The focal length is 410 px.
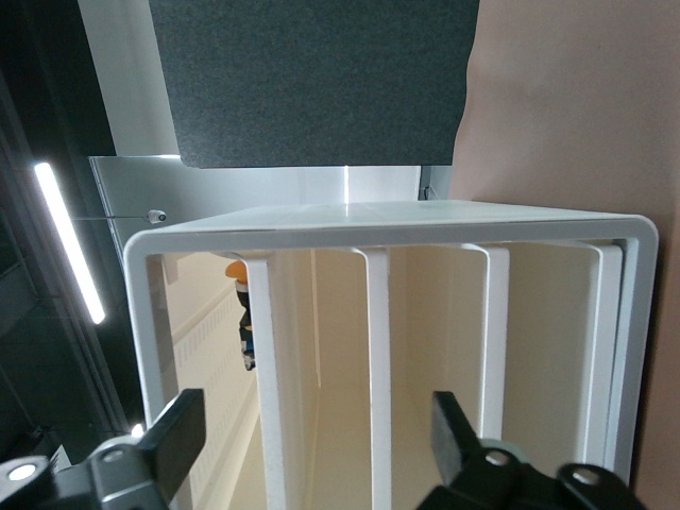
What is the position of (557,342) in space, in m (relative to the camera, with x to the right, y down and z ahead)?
(0.140, 0.054, 0.267)

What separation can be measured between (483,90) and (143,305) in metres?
0.456

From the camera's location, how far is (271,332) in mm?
233

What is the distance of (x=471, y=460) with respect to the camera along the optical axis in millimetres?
108

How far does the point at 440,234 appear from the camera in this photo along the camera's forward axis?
0.218 metres

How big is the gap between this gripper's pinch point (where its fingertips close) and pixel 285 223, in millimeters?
119

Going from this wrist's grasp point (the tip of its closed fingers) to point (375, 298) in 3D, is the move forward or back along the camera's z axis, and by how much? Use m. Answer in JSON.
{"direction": "forward", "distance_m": 0.065}

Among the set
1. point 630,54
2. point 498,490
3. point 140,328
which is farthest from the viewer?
point 630,54

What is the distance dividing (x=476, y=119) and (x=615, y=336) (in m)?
0.364

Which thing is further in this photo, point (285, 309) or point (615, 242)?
point (285, 309)

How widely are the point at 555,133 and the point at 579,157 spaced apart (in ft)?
0.146

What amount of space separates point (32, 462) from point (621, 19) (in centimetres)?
36.3

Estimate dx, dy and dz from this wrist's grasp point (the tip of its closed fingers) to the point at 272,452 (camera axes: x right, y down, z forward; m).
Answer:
(-0.032, 0.053, 0.082)

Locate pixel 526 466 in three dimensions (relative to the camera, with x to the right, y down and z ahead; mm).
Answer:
(48, 54, 106)

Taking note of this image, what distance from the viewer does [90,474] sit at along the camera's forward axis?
0.331 feet

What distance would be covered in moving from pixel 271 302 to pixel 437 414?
12.0 centimetres

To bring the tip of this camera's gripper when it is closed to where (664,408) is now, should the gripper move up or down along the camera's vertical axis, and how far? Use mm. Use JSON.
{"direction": "down", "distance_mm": 20}

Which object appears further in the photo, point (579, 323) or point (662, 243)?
point (579, 323)

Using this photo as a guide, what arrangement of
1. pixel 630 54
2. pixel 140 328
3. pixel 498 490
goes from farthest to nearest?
pixel 630 54
pixel 140 328
pixel 498 490

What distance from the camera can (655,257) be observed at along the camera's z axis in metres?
0.224

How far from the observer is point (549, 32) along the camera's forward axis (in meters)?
0.348

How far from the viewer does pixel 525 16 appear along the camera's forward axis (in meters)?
0.393

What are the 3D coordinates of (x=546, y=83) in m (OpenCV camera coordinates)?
(0.176, -0.153, 0.354)

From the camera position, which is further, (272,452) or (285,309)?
(285,309)

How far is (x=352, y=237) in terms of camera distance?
218 mm

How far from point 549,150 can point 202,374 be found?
33.5 centimetres

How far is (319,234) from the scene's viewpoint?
21.7cm
